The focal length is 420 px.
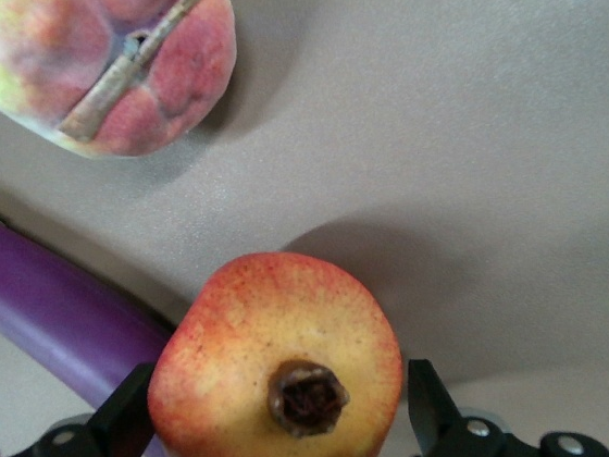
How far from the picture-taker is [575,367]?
146 mm

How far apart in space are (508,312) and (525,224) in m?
0.03

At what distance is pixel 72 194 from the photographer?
0.620 feet

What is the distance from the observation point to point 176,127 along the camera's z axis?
5.40 inches

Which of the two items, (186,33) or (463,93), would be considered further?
(463,93)

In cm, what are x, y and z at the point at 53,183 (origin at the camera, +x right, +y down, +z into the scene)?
(-11.3, -2.0, 19.1)

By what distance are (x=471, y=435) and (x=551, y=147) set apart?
0.09 m

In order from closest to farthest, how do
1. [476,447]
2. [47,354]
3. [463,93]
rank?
[476,447] < [463,93] < [47,354]

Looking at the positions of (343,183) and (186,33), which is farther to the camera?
(343,183)

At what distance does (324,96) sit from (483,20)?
0.189 ft

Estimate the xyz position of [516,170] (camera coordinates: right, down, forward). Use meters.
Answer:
(0.071, -0.020, 0.139)

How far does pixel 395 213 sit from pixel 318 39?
68 mm

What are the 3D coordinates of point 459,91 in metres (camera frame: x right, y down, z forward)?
(0.052, -0.046, 0.139)

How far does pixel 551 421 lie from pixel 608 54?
12.7cm

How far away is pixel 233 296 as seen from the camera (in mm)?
111

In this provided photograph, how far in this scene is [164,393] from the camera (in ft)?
0.35

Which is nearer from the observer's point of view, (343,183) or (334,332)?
(334,332)

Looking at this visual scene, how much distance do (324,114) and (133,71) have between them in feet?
0.22

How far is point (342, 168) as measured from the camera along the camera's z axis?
6.09 inches

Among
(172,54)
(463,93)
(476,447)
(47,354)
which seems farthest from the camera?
(47,354)

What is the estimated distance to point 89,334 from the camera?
0.16m

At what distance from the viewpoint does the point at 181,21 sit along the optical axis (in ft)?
0.38

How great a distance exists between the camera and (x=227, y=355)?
0.10 m
